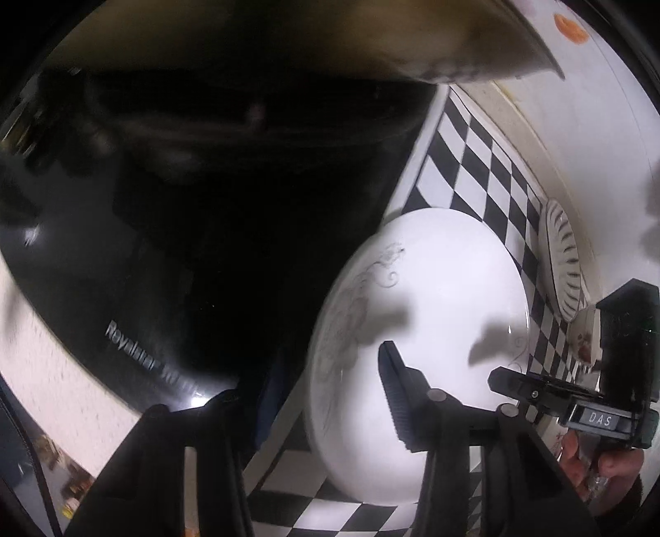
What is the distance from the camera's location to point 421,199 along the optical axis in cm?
20.0

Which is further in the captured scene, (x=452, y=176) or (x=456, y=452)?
(x=452, y=176)

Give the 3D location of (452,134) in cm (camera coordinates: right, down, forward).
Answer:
(14.9, -18.0, 24.5)

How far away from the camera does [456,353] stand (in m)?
0.19

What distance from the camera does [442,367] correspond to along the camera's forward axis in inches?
7.02

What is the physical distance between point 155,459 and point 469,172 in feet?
1.12

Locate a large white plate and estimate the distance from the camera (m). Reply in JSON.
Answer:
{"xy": [433, 314], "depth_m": 0.183}

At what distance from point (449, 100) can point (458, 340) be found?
31.3 centimetres

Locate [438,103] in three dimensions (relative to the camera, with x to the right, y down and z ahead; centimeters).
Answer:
(13.7, -22.7, 24.1)

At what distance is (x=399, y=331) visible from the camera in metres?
0.17

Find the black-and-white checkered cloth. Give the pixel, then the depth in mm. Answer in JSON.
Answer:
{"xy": [483, 174], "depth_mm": 255}

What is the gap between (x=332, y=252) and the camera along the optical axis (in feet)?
0.55

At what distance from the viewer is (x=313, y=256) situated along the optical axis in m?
0.16

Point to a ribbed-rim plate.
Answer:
[563,260]

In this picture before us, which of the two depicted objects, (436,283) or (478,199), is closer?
(436,283)

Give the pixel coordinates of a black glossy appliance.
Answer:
(165, 256)

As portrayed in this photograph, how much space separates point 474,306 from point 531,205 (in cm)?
28.1

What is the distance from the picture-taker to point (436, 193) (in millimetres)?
211

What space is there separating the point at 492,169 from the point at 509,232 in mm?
89

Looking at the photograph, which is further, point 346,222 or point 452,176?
point 452,176

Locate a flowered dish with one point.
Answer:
(584,335)

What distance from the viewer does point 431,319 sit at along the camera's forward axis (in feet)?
0.60
